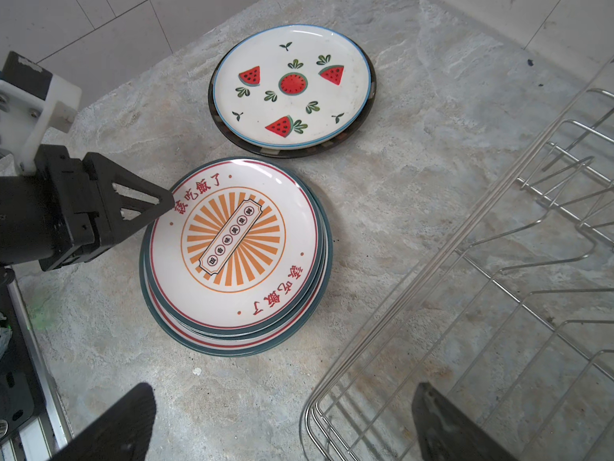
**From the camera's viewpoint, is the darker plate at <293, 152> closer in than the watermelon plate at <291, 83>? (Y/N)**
Y.

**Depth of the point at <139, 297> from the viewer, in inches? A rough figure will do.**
11 in.

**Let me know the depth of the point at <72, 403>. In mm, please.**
232 mm.

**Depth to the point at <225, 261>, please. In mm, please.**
265 mm.

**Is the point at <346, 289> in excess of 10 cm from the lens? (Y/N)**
Y.

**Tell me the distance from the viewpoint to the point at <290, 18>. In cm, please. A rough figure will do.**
46 cm.

